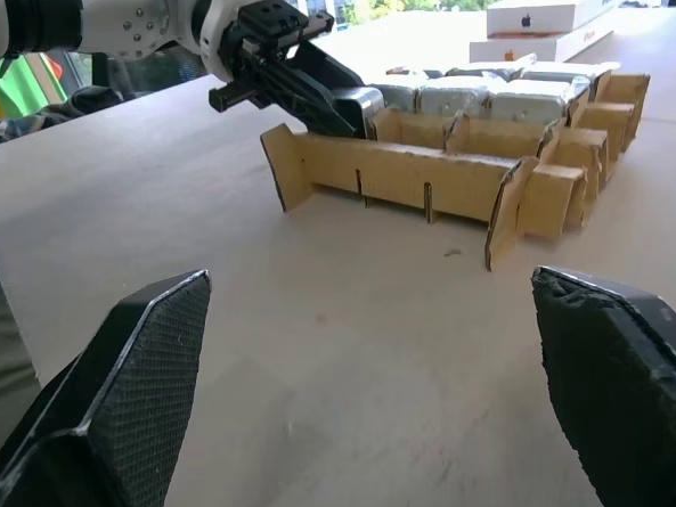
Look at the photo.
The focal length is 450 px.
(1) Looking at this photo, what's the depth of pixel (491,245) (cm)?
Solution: 20.4 centimetres
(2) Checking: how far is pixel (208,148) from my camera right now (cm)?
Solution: 41.1 centimetres
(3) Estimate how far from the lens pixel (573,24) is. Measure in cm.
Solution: 43.2 centimetres
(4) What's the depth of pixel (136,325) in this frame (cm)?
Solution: 7.0 centimetres
